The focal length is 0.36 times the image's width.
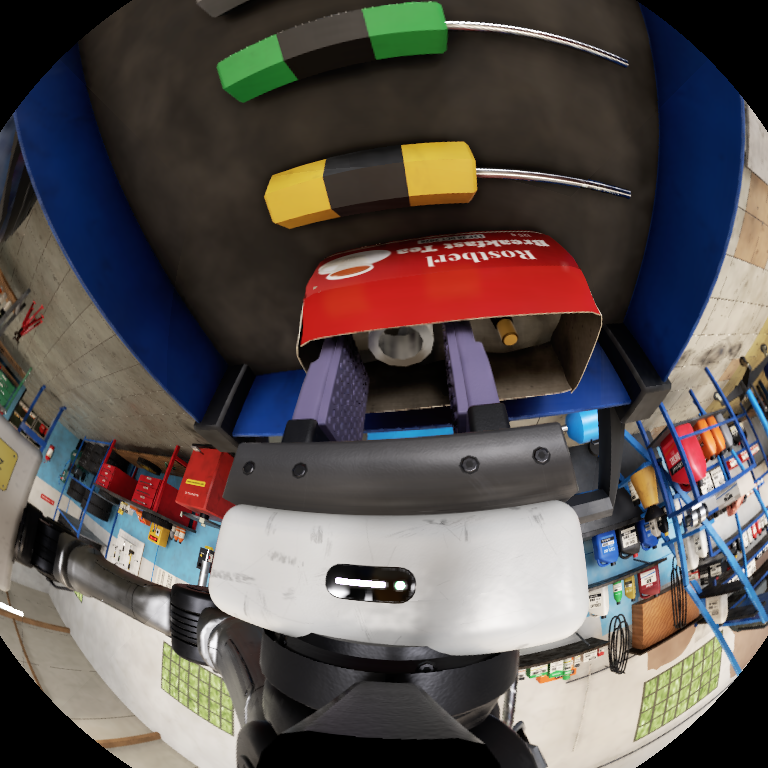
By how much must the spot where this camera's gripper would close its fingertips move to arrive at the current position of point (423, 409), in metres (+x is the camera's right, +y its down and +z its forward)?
(0.018, 0.034, 0.053)

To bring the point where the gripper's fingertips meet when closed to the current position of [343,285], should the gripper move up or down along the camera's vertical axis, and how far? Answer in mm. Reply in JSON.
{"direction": "up", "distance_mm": 28}

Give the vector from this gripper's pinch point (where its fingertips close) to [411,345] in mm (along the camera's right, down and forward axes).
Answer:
(6, -4, 16)

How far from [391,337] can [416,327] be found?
2.8 cm

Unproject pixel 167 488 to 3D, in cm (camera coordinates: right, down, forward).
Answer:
(-241.0, 116.3, 226.5)

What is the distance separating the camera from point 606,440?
0.607 feet

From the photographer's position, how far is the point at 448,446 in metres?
0.064

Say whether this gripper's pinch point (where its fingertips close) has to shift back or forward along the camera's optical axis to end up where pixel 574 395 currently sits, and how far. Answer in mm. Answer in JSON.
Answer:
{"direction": "forward", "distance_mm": 31}

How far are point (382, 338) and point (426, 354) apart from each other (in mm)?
25

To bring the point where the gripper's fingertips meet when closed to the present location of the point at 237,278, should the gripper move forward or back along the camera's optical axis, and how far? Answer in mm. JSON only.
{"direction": "forward", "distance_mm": 38}

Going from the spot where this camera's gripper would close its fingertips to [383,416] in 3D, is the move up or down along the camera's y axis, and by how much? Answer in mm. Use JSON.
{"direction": "down", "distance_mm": 38}

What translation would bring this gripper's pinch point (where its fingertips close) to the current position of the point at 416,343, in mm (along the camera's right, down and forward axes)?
(9, -5, 14)

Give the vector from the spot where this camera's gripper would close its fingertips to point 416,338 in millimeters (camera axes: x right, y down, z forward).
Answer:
(9, -8, 16)

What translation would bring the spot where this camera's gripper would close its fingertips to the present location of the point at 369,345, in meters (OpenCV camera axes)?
(-0.016, -0.003, 0.006)

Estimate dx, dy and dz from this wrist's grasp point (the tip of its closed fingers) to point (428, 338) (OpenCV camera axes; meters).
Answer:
(0.013, -0.005, 0.000)

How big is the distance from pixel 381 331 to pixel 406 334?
2.9 centimetres

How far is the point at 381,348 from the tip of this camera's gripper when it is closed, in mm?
13

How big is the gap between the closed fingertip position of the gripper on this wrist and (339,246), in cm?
7.8

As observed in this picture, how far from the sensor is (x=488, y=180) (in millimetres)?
113

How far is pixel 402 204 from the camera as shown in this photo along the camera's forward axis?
0.115m
